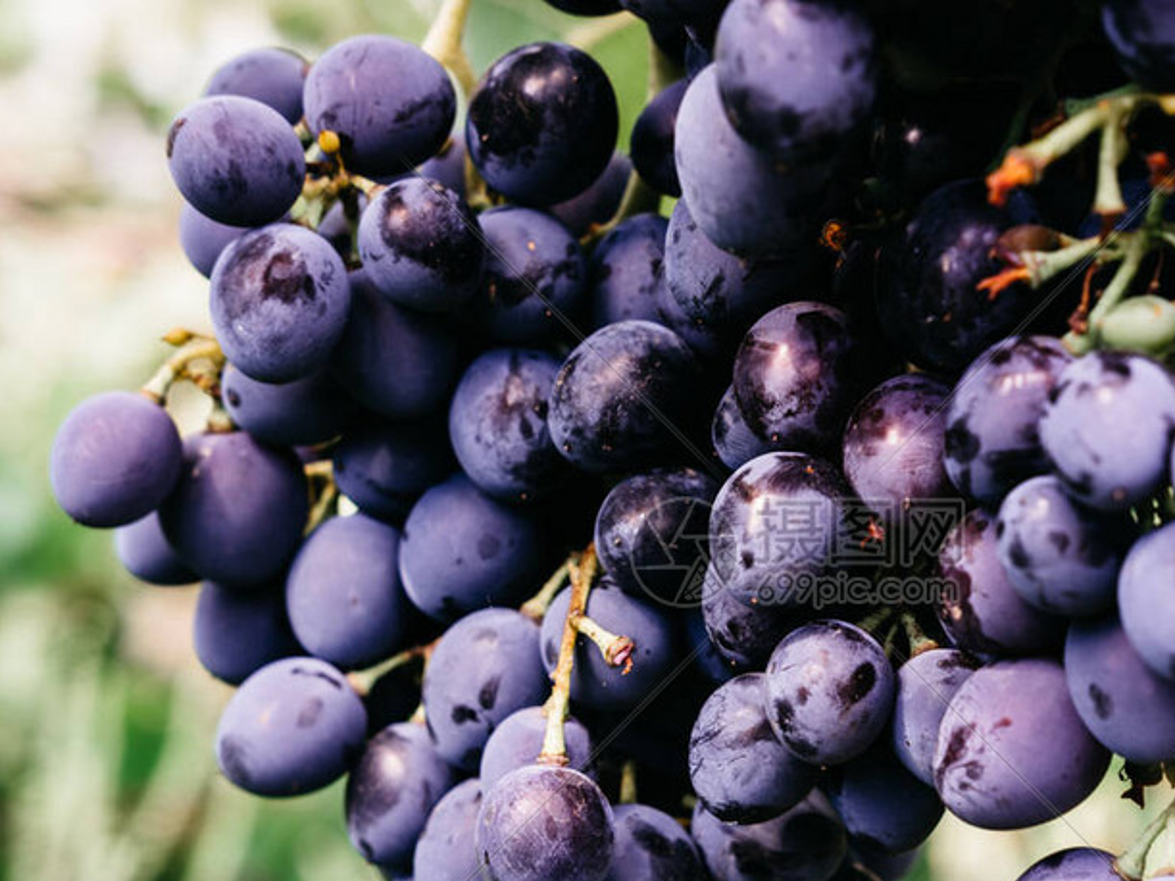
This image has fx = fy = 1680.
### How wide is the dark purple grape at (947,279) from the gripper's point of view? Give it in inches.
My estimate is 0.7 in.

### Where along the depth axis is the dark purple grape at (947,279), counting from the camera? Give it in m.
Somewhere near 0.185 m.

